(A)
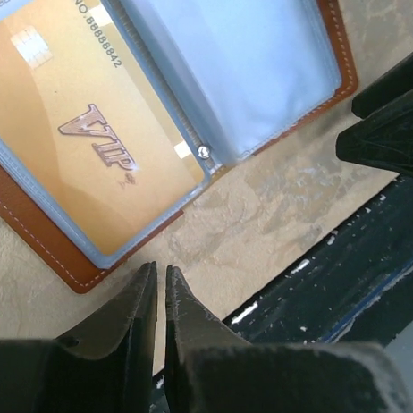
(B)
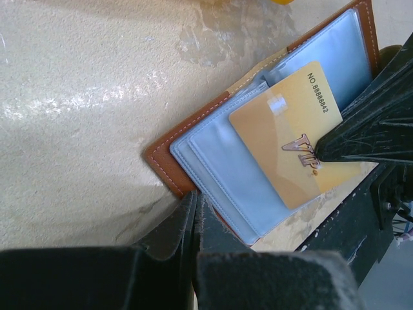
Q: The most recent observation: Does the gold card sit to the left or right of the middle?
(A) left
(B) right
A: B
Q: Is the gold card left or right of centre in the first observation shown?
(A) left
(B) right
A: A
